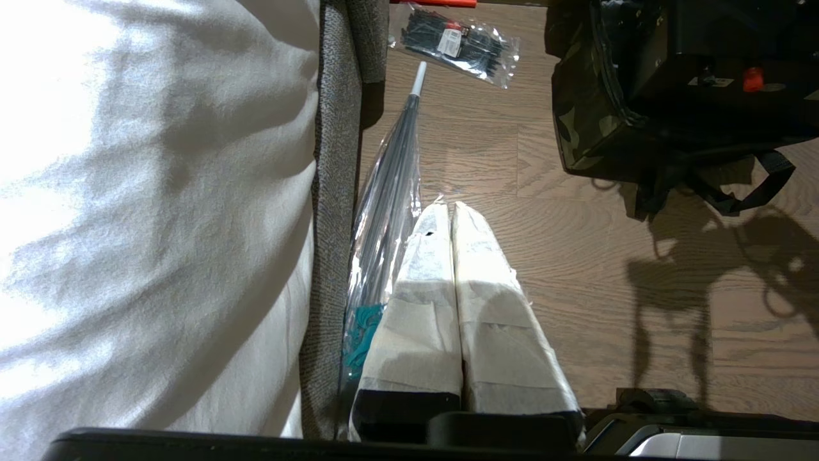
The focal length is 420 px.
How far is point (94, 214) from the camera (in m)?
0.130
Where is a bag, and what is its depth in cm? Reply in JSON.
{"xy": [621, 145], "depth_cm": 58.2}
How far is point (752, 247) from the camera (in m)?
0.683
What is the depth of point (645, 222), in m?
0.690
